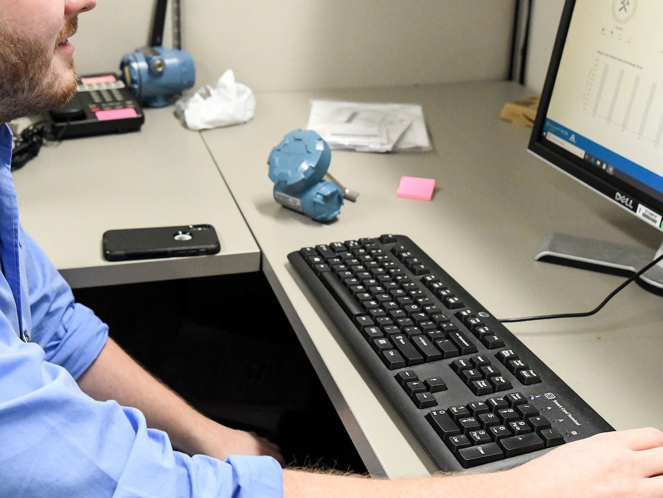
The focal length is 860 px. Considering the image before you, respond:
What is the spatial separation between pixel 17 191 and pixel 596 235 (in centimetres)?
84

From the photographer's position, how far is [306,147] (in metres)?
1.20

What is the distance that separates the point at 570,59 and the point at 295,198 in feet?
1.38

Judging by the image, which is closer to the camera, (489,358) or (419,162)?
(489,358)

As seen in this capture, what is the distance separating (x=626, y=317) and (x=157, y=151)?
0.83m

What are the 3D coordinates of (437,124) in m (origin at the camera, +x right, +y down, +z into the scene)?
(0.21, -0.24, 1.66)

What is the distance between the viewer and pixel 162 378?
56.7 inches

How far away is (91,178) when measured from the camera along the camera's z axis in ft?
4.36

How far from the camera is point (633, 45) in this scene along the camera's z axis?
1048mm

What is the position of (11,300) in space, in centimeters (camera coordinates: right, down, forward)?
(-31, 5, 83)

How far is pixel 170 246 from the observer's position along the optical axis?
1.10 m

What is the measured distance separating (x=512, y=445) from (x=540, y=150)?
1.87 feet

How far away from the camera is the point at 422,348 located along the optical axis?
86cm

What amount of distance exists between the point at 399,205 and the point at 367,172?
143mm

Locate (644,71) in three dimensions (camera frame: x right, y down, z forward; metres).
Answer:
(0.37, -0.21, 1.03)

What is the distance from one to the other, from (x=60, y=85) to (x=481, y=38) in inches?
50.7

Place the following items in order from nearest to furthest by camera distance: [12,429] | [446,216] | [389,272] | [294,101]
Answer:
[12,429]
[389,272]
[446,216]
[294,101]

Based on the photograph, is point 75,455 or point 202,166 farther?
point 202,166

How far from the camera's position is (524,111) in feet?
5.40

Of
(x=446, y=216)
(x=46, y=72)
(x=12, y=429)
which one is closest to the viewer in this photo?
(x=12, y=429)

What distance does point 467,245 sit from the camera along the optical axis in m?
1.15

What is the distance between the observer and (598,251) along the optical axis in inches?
43.9

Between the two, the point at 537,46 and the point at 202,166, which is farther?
the point at 537,46
